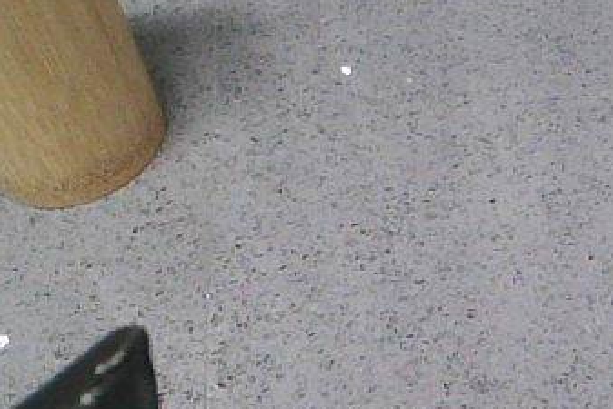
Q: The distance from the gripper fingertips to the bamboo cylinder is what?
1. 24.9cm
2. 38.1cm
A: 1
